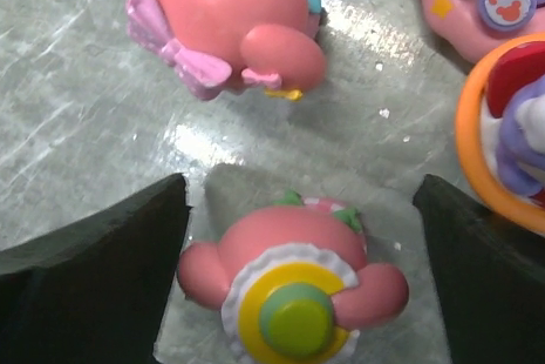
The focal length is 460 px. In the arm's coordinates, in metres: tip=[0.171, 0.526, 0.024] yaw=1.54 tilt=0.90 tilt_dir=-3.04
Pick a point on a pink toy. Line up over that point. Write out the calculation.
Pink toy: pixel (229, 12)
Where the gripper would land: (303, 187)
Gap right in the picture: about -0.007 m
Gap up in the picture: about 0.045 m
Picture right, in the arm's axes = (cos(yaw), sin(yaw)) = (cos(1.54), sin(1.54)) = (0.031, 1.000)
Picture up, in the arm's axes = (-sin(yaw), cos(yaw)) = (-1.000, 0.031)
Move = gap right * picture right + gap up * picture up = -0.007 * (0.031, 1.000) + 0.045 * (-1.000, 0.031) = (-0.045, -0.006) m
Target = tip + move = (0.171, 0.526) + (-0.045, -0.006) = (0.126, 0.520) m
Length of the move = sqrt((-0.045)^2 + (-0.006)^2) = 0.045 m
Lined up to begin with (within 0.02 m)? 0.045 >= 0.02, so no
